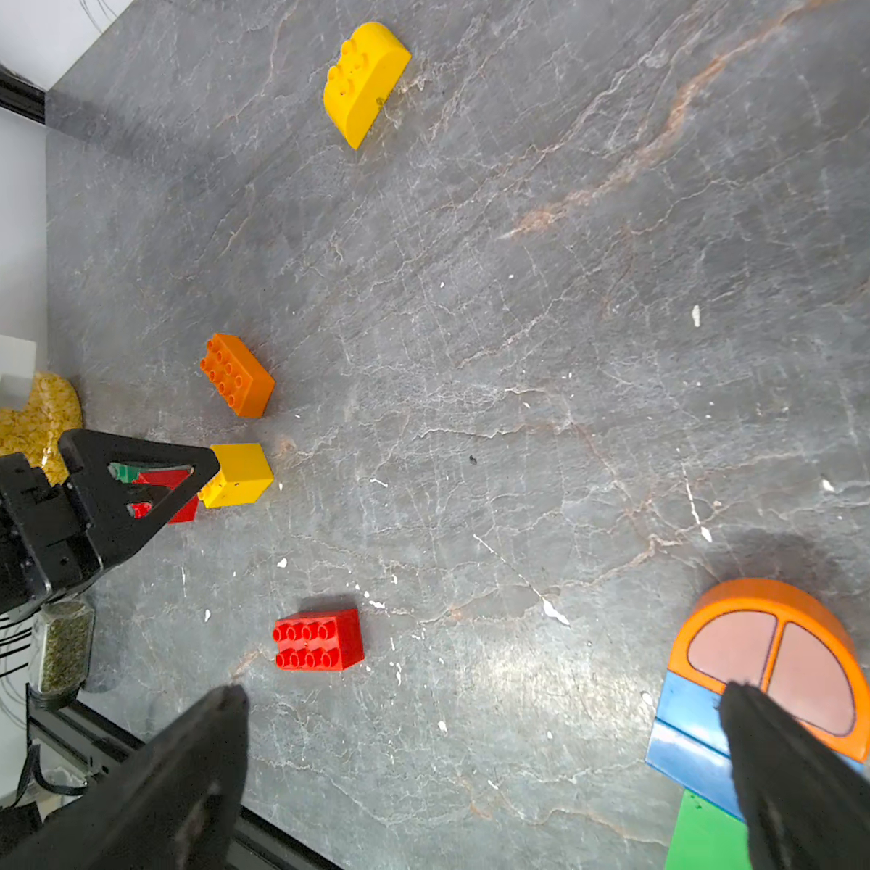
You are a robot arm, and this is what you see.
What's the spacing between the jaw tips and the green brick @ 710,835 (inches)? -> approx. 5.9 inches
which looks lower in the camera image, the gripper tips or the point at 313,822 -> the point at 313,822
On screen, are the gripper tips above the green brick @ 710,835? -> yes
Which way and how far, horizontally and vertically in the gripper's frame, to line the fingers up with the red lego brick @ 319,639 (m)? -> left 0.111 meters / down 0.165 meters
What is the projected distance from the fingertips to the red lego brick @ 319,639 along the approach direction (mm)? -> approx. 165 millimeters
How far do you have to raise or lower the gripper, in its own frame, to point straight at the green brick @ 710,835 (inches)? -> down 4.7 inches
